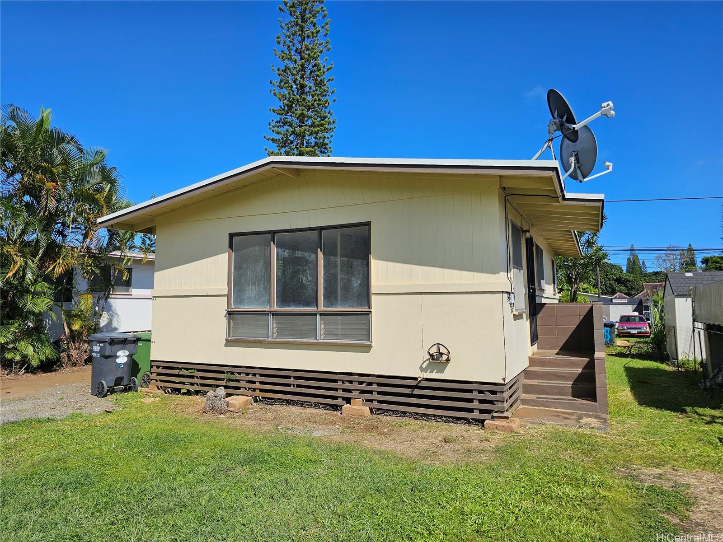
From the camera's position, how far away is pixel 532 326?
840 cm

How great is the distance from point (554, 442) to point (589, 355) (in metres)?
3.19

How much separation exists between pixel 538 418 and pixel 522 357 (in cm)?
107

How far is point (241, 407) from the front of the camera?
7.09 m

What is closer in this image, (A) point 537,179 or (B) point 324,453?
(B) point 324,453

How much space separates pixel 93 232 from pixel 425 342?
10.4 metres

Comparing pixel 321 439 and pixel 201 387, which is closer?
pixel 321 439

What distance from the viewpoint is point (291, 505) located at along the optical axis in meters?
3.47

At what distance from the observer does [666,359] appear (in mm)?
14664

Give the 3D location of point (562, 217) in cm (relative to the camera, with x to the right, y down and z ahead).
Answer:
(365, -97, 800)

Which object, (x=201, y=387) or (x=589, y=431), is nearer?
(x=589, y=431)

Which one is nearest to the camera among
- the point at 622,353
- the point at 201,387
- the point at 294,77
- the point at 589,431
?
the point at 589,431

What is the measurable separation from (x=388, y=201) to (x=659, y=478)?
4640 millimetres

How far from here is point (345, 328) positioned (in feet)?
22.8

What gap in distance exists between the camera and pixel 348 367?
6.90 meters

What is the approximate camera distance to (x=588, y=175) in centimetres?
674

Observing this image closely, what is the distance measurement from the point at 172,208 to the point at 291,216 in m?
2.78

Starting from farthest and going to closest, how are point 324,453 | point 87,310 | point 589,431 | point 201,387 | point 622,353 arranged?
1. point 622,353
2. point 87,310
3. point 201,387
4. point 589,431
5. point 324,453

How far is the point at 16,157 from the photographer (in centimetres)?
1108

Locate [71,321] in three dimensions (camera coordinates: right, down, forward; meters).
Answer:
(-8.17, 1.43, 12.38)

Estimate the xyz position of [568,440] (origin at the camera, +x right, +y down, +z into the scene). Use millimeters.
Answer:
(2430, 1994, 5168)

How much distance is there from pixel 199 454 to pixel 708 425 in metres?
6.63

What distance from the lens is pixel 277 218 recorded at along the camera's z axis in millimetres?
7652
